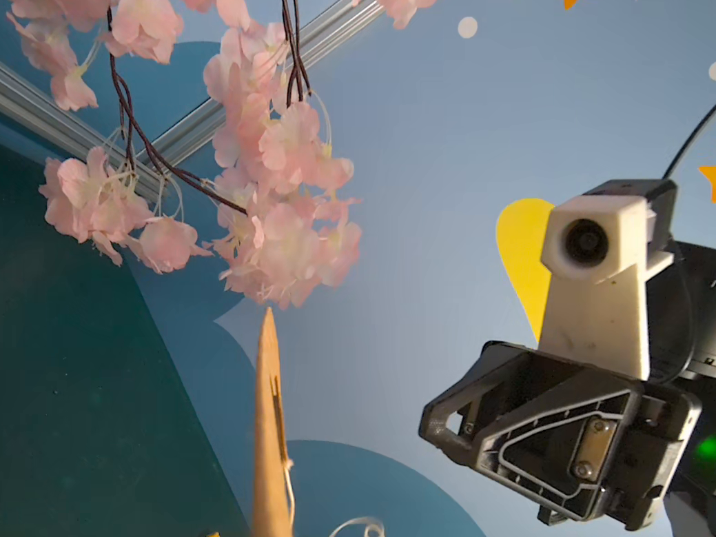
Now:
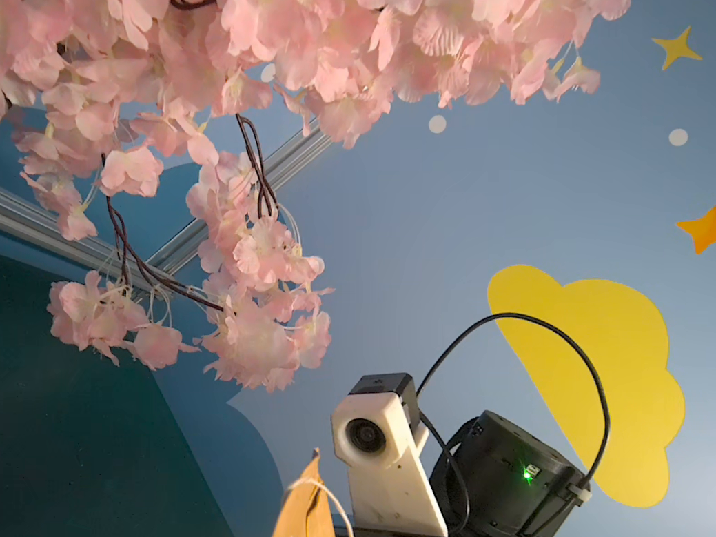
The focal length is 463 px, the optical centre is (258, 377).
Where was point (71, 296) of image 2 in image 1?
[71, 175]
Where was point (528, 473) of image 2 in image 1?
moved
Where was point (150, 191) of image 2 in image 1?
[164, 57]
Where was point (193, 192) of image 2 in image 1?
[213, 65]
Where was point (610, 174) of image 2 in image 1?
[641, 106]
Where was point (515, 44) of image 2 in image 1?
out of view
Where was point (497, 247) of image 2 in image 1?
[512, 177]
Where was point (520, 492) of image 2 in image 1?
moved
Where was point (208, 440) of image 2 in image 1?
[194, 357]
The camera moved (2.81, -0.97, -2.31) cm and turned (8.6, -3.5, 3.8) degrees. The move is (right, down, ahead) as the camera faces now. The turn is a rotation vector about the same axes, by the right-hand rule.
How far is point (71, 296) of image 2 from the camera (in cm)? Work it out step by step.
Same point in image 1: (71, 175)
Lens distortion: small, but non-square pixels can throw off triangulation
Depth by eye ≈ 29.8 cm
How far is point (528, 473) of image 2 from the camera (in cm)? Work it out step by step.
Same point in image 1: it moved, so can't triangulate
Depth by eye ≈ 27.9 cm
